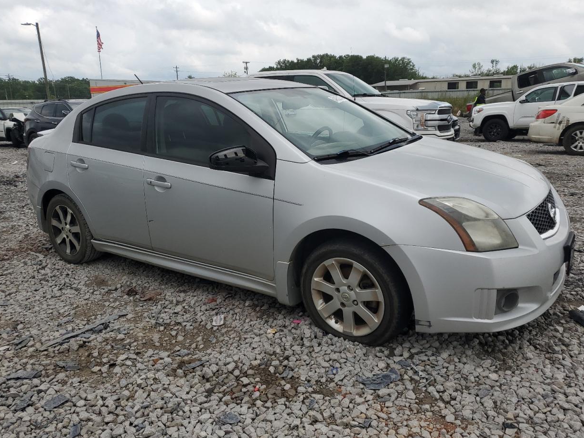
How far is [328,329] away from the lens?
11.1 ft

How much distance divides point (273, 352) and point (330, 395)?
586mm

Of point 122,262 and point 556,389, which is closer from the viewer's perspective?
point 556,389

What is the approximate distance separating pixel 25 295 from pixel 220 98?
248cm

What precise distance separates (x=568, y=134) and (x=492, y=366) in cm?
1039

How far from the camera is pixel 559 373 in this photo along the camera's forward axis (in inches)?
114

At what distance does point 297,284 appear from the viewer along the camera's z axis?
3.50m

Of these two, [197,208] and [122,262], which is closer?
[197,208]

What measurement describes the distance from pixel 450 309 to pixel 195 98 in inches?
94.1

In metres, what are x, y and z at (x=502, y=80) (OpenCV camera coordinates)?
(27.34, -18.00, 65.69)

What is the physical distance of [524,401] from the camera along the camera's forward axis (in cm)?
268

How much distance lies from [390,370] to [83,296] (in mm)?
2735

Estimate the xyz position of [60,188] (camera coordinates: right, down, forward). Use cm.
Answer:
(-216, -29, 473)

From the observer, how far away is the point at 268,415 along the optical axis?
8.86 ft

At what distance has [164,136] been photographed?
3.99m

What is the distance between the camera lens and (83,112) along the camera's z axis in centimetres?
472

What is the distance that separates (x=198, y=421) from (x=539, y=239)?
2.17 metres

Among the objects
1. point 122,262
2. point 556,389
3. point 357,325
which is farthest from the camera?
point 122,262

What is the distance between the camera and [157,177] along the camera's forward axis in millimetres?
3907

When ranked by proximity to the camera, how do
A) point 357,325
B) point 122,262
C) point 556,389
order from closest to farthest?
point 556,389 < point 357,325 < point 122,262

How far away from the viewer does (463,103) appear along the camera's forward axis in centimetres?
3213

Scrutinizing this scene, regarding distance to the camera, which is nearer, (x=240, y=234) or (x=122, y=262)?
(x=240, y=234)

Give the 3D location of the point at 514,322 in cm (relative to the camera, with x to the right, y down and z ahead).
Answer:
(128, 60, 290)
